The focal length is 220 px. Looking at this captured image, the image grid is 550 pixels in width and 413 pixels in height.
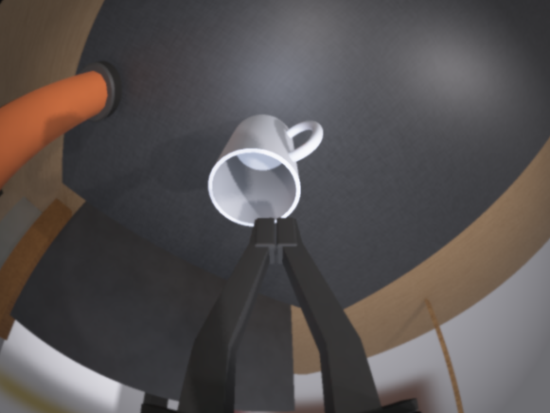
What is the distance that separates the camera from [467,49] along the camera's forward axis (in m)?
0.162

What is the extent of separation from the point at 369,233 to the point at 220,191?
29.2 cm

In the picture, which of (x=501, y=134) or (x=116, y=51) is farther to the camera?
(x=501, y=134)

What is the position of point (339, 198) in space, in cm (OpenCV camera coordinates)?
(10.0, -1.3, 32.9)

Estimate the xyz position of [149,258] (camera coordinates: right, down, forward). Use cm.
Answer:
(-36.9, 14.9, 55.0)

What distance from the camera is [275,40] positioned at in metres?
0.196

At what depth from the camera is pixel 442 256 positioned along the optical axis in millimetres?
1431

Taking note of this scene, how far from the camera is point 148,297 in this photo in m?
0.473

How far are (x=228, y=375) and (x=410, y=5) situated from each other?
1.219 ft

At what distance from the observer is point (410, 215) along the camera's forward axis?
348mm

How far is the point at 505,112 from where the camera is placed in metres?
0.201

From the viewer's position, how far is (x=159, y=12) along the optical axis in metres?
0.162

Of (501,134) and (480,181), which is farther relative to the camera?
(480,181)

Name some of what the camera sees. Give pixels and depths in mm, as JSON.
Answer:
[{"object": "mug", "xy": [257, 173], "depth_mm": 288}]

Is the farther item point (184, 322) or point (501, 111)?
point (184, 322)

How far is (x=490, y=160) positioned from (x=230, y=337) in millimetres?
494

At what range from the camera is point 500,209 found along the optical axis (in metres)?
1.115

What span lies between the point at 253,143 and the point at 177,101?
15.3 centimetres
